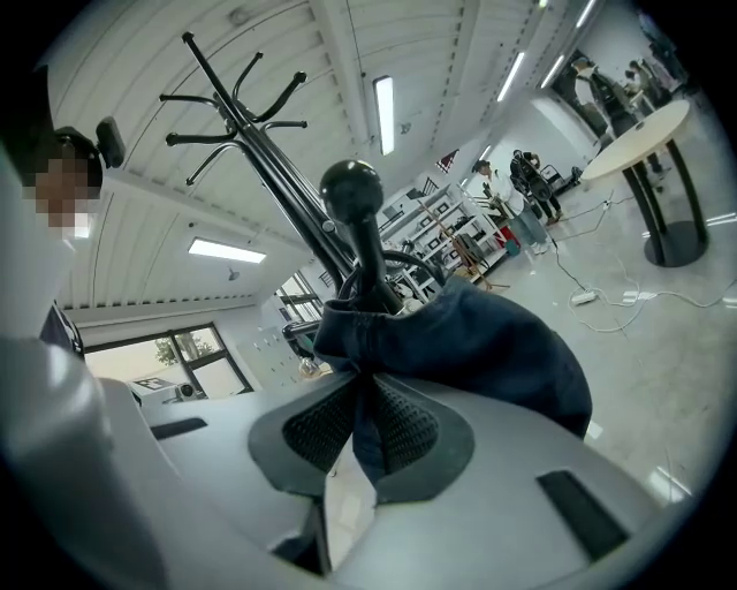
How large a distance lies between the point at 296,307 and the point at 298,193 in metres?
4.522

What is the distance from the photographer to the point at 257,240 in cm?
237.0

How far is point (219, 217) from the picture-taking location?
148.6 cm

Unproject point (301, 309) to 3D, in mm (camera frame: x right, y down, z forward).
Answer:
(-1682, 476, 4325)

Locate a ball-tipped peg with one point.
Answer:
[351, 184]

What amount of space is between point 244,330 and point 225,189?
9.727 feet

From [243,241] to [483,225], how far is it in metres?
4.262

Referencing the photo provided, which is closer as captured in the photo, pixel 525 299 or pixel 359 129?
pixel 525 299

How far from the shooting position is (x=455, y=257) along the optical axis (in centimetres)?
293.0

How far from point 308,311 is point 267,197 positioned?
2985 millimetres

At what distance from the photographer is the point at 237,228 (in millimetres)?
1791

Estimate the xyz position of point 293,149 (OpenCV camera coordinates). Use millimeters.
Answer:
(-829, -1605, 1567)

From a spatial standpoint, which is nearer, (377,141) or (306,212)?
(306,212)

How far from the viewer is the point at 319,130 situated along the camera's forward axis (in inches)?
60.73

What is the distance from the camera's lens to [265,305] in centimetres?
427.2

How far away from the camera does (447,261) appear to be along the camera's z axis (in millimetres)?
3021

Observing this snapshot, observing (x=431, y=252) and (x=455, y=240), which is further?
(x=431, y=252)

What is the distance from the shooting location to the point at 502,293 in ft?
6.349
